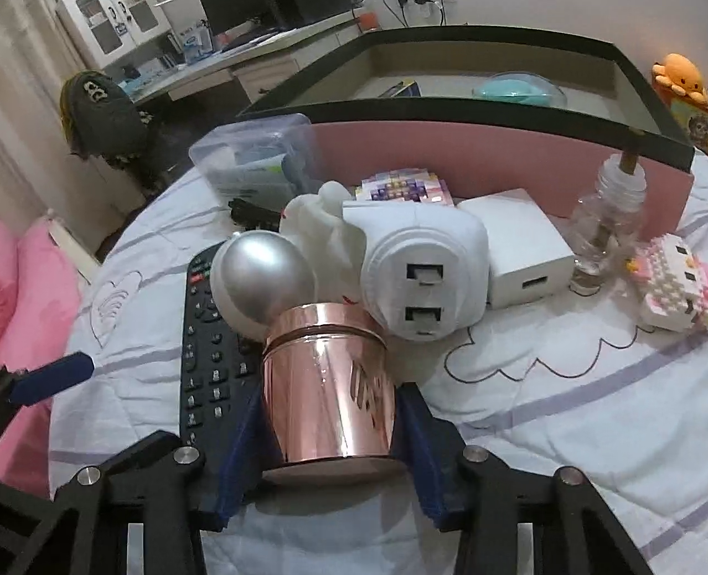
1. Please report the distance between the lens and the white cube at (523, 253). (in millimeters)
Close to 123 millimeters.
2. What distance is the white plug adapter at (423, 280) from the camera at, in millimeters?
The depth is 102 millimeters.
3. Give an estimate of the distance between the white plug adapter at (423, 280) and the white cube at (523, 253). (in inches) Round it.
I'd say 2 inches.
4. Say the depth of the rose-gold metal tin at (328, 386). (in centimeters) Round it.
Depth: 9 centimeters.
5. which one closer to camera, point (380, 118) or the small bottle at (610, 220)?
The closer one is the small bottle at (610, 220).
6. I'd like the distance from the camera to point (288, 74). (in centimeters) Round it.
95 centimeters or so.
